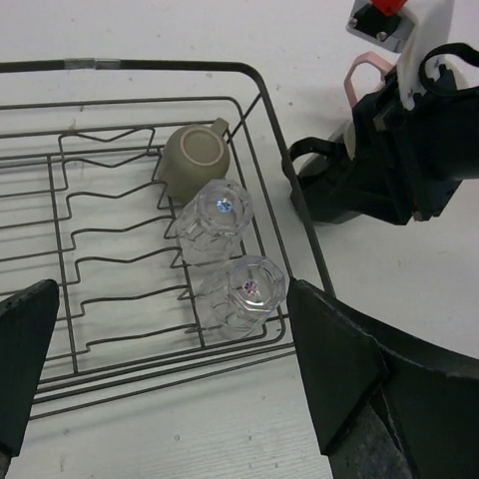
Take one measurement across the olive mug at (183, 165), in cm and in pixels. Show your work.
Actual size ≈ 6.9 cm
Opposite edges: (161, 181), (222, 138)
Size in pixels = √((222 - 161)² + (181 - 138)²) = 75 px
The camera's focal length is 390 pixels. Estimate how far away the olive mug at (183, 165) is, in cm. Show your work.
Depth = focal length · actual size / size in pixels = 390 · 6.9 / 75 = 35.9 cm
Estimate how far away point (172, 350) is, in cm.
35.7
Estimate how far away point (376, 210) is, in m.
0.320
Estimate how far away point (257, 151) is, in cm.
45.1
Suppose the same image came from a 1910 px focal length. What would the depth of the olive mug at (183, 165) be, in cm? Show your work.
Depth = focal length · actual size / size in pixels = 1910 · 6.9 / 75 = 175.7 cm
